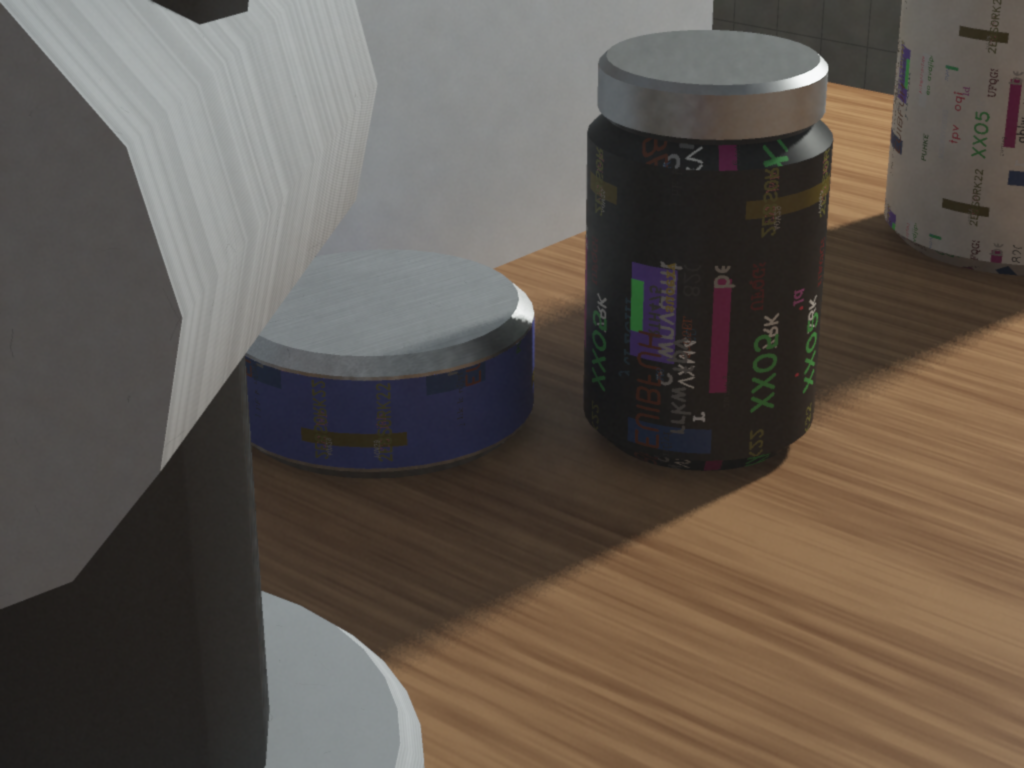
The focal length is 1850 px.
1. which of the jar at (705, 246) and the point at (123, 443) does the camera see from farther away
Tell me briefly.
The jar at (705, 246) is more distant.
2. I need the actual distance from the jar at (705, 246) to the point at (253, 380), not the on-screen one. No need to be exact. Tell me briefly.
12 cm
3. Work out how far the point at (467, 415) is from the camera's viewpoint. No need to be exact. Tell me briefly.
Maybe 48 cm.
